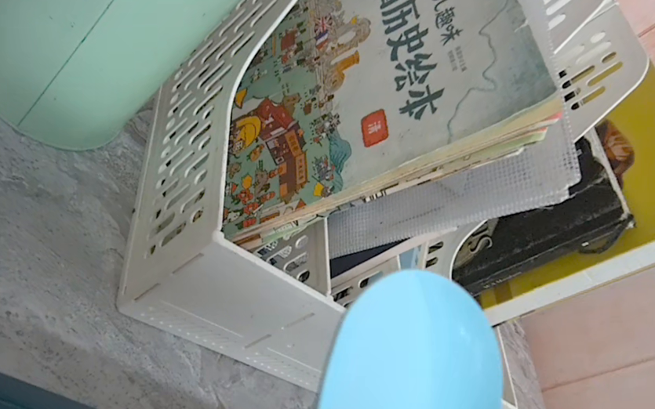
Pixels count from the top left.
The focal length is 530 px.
Operator: Which is further into the scene, pixel (81, 395) or pixel (289, 95)? Format: JSON
Robot: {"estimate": "pixel (289, 95)"}
Operator: Say which is nearer to the lens: pixel (132, 403) or pixel (537, 407). Format: JSON
Robot: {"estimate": "pixel (132, 403)"}
Operator: Is pixel (377, 141) more in the foreground than pixel (609, 98)? Format: JSON
Robot: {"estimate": true}
Operator: Distance from pixel (132, 403) to pixel (47, 329) (centimeters)? Format: JSON
Robot: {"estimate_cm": 5.6}
Operator: camera to pixel (47, 329) distance pls
I need it in centimeters. Format: JSON
Robot: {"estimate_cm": 24.7}
